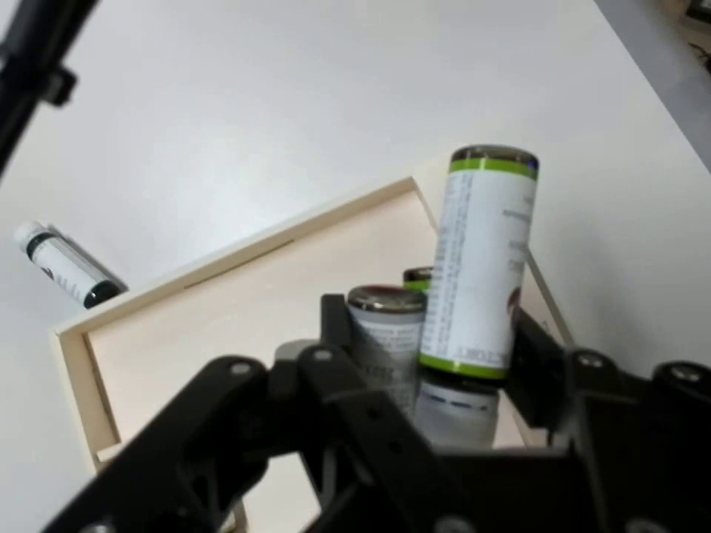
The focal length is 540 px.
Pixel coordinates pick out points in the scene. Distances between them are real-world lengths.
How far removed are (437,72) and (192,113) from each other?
16.5 centimetres

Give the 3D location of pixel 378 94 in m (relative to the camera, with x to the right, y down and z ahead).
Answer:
(0.014, -0.110, 0.349)

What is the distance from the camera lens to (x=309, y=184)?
13.78 inches

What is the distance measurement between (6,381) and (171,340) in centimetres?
13.2

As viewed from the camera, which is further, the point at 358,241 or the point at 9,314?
the point at 9,314

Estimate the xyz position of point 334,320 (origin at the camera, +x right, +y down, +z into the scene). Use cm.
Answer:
(-0.6, 1.5, 14.8)

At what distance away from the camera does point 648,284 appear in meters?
0.31

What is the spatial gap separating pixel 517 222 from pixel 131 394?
296mm

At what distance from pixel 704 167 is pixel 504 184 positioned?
231 millimetres

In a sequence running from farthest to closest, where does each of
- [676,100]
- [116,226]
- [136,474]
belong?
[116,226] > [676,100] > [136,474]

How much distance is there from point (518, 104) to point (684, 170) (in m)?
0.10

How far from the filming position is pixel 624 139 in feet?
1.06

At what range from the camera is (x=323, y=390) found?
11.0 cm

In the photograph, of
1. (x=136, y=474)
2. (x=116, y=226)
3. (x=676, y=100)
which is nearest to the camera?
(x=136, y=474)

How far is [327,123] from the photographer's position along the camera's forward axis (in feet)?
1.16

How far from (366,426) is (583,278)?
26.1cm

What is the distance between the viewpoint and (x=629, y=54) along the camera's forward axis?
0.33 meters

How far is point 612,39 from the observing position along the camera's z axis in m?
0.33

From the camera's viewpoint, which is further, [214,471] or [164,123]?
[164,123]

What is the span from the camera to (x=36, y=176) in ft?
1.25

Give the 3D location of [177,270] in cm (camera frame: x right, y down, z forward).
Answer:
(-11.3, 0.3, 33.8)

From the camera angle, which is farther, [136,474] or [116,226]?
[116,226]

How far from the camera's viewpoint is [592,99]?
32.9cm
